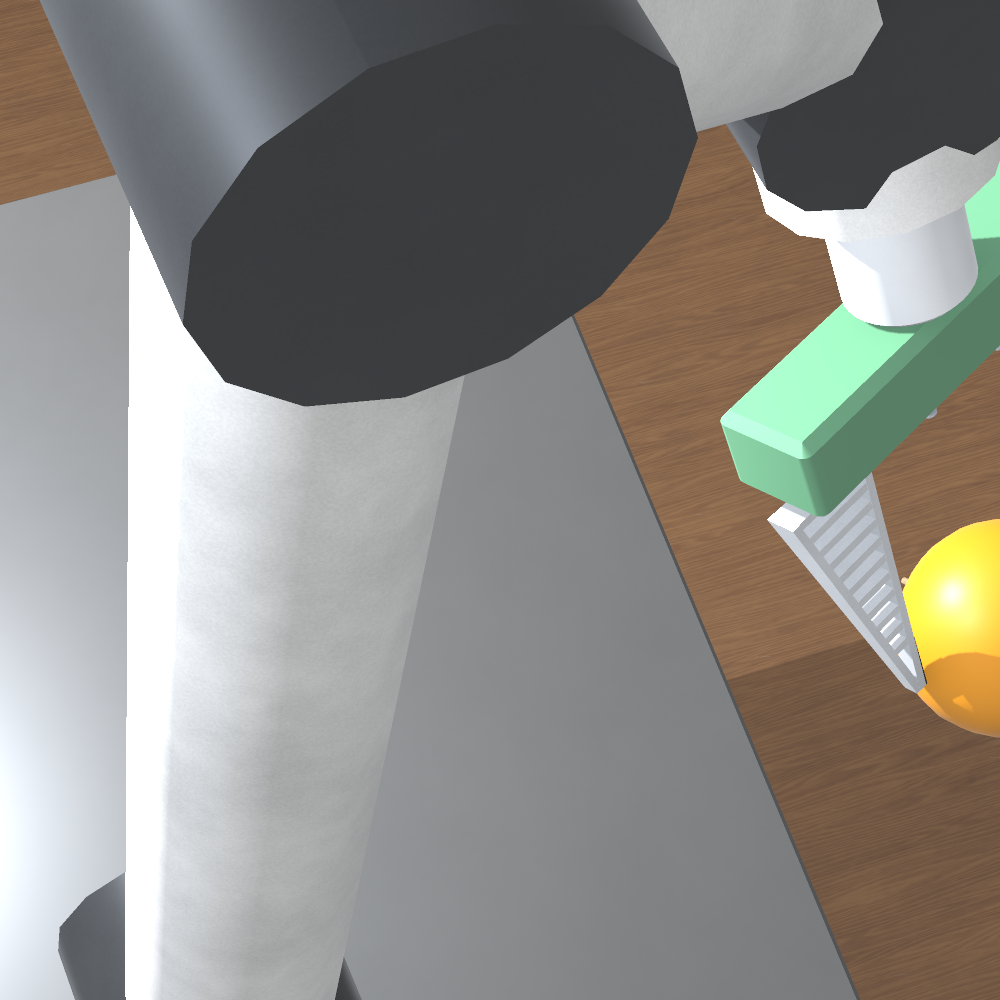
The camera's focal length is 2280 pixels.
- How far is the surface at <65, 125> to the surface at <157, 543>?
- 198.1 cm.
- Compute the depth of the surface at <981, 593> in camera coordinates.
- 75.1 cm.
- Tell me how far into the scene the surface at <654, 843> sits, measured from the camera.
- 101.6 cm.
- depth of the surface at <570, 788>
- 103.0 cm.
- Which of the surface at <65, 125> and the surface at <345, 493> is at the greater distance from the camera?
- The surface at <65, 125>.
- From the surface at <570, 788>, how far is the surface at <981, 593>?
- 32.2 cm.
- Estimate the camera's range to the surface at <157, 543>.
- 50.9 cm.
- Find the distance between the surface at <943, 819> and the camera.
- 200.3 cm.
